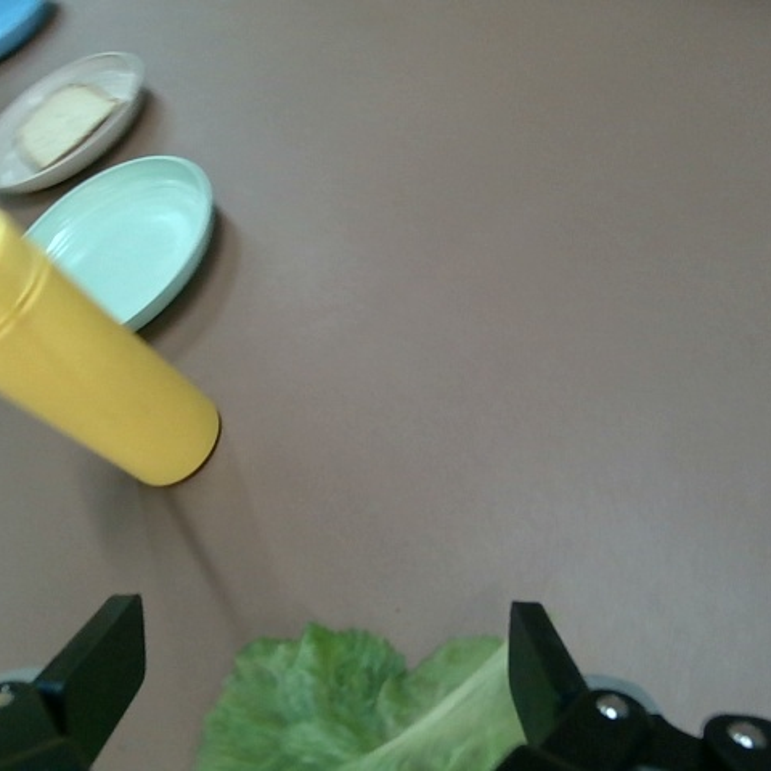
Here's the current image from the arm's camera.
<question>Along the gripper's pointing direction, how far is the fingertip plane from the green lettuce leaf near (325, 699)? Give it in inches. Just the number.</question>
<answer>3.4</answer>
<question>Shift needed to aim at the green lettuce leaf near (325, 699), excluding any forward motion? Give it in inches. Just the number. Positive means right and up.</question>
<answer>-0.3, -3.2</answer>
